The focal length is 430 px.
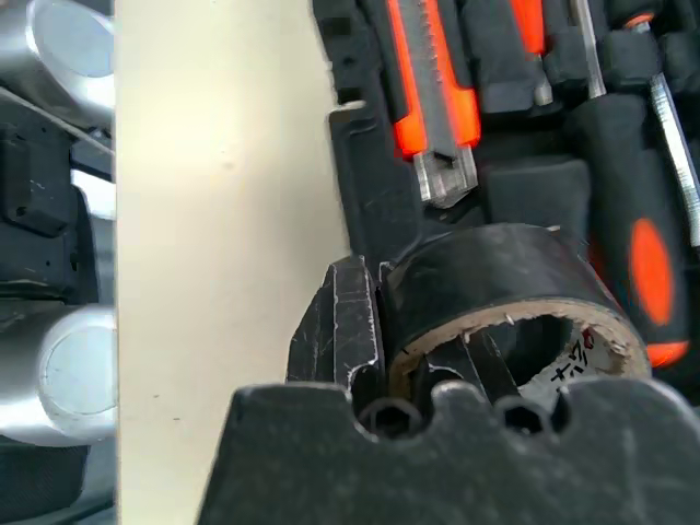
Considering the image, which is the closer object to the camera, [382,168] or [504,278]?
[504,278]

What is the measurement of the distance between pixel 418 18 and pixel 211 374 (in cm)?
14.9

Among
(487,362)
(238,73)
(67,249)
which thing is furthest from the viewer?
(67,249)

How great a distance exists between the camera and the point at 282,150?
0.17 m

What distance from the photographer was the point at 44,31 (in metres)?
0.31

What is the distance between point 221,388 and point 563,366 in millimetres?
113

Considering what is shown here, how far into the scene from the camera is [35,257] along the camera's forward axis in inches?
11.21

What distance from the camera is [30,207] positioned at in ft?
0.93

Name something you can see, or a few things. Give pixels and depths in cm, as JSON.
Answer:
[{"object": "dark tape roll", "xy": [504, 295], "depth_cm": 6.6}]

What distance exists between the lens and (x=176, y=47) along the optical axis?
0.608 feet

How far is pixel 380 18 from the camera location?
0.16 metres

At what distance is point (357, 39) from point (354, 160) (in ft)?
0.14

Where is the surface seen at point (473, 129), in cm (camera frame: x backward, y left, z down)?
(-15.1, -4.4, -4.4)

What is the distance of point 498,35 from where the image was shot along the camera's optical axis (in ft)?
0.52

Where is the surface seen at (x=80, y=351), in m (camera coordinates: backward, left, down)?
(-0.274, 0.169, 0.061)

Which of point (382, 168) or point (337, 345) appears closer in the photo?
point (337, 345)

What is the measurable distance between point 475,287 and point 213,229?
12.4 centimetres

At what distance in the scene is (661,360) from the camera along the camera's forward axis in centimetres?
13.4
